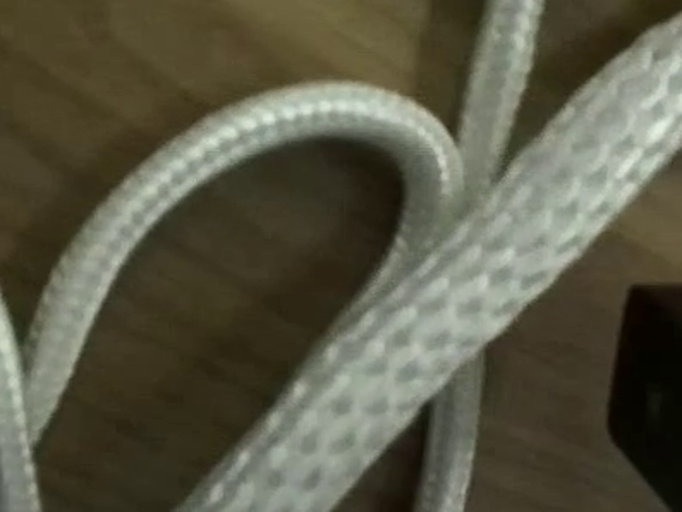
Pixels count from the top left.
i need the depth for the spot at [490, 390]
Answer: 19.1 cm.
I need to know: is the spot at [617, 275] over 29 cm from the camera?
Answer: No.
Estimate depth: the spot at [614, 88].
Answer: 16.8 cm.
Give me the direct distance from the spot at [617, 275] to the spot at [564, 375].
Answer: 1.6 cm.
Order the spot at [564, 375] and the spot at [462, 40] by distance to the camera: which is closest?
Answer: The spot at [462, 40].
